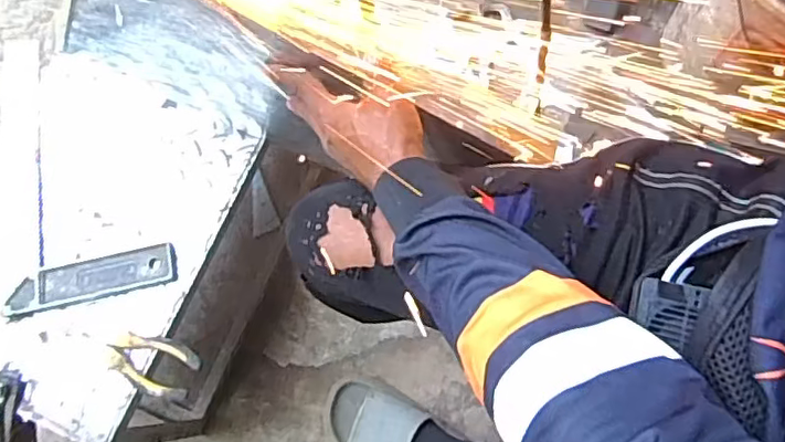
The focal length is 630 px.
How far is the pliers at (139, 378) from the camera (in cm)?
64.9
